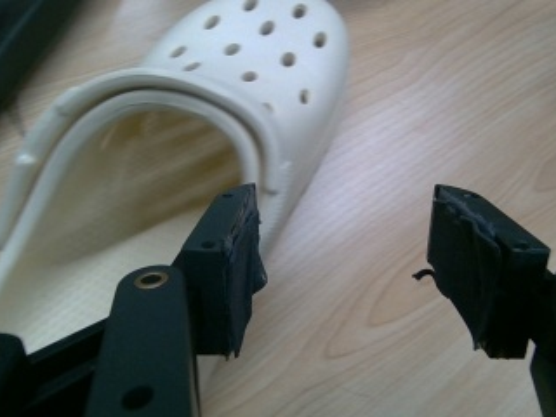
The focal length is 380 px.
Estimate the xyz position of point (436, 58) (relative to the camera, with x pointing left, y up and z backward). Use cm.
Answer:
(-11.7, 11.1, -26.8)

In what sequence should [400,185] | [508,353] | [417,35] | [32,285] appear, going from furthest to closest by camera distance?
[417,35] → [400,185] → [32,285] → [508,353]

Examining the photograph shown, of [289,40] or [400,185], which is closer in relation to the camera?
[289,40]

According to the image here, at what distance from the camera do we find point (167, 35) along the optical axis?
0.18 m

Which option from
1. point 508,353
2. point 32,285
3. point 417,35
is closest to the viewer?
point 508,353

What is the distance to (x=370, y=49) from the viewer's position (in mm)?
265

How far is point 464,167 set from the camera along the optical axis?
23.5 cm

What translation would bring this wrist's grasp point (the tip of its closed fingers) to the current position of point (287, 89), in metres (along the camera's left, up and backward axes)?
(0.014, 0.053, -0.052)

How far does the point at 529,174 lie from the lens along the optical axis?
0.779 feet

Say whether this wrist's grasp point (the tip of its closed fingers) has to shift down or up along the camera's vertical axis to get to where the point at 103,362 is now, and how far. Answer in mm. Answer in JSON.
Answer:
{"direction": "down", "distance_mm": 20}

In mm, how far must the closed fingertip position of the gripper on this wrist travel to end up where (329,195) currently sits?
110

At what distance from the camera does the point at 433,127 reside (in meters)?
0.24

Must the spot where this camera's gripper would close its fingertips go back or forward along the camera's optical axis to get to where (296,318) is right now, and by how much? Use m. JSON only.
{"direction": "forward", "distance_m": 0.082}

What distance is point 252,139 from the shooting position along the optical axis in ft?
0.39

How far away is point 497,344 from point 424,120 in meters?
0.20

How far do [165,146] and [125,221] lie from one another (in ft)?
0.14

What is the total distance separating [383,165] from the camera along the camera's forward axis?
0.23 meters

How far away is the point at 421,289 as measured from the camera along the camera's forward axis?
0.20 meters

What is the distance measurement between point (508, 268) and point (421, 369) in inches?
5.55

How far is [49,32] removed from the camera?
9.13 inches

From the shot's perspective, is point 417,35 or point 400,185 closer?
point 400,185

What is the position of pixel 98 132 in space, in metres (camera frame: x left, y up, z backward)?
(0.059, 0.025, -0.130)

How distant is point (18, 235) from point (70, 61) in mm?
145

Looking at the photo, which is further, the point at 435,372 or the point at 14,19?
the point at 14,19

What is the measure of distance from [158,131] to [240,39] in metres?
0.07

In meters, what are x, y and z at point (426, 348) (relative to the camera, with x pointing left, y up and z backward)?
(-0.078, -0.073, -0.192)
